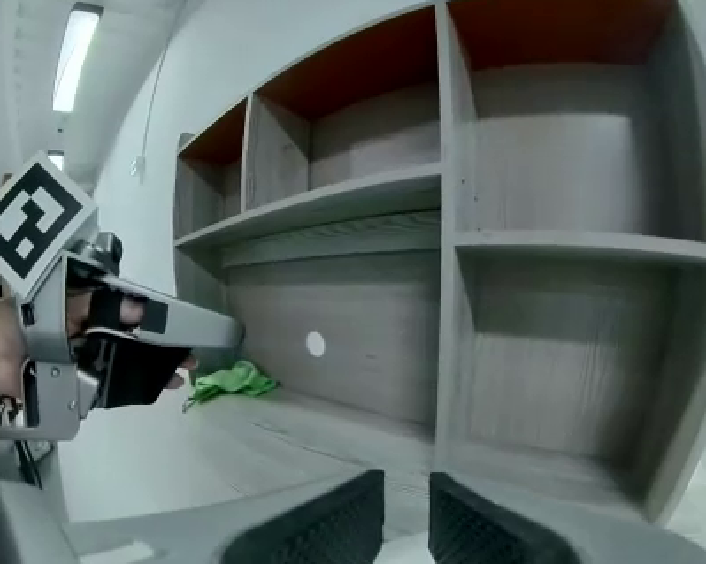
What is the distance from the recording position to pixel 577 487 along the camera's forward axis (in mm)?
176

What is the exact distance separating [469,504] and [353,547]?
43mm

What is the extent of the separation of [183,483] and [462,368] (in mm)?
394

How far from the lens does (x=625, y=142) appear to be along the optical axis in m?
0.21

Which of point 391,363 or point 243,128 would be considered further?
point 243,128

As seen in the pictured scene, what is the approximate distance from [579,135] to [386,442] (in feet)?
1.62

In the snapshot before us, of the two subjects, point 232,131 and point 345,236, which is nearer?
point 345,236

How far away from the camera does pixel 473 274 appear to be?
0.968ft

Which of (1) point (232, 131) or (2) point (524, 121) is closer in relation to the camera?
(2) point (524, 121)

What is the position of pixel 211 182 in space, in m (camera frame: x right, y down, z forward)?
(-0.354, -0.253, 0.660)

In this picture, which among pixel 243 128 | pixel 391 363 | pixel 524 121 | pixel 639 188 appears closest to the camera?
pixel 639 188

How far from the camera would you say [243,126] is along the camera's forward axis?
505 millimetres

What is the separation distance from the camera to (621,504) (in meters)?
0.13

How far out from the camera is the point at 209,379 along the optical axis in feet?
1.84

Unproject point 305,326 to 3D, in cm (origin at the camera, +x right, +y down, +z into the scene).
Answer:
(-9.5, 8.5, 52.9)

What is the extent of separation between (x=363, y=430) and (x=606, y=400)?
0.36 metres

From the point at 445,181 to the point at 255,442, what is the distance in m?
0.43

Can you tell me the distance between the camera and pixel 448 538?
64 mm

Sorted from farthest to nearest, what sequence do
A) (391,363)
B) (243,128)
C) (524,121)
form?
(243,128), (391,363), (524,121)

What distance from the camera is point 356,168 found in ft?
1.47

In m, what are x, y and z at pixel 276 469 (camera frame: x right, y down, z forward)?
(-0.111, 0.238, 0.299)

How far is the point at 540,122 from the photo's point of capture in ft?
0.92

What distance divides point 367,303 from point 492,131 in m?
0.31
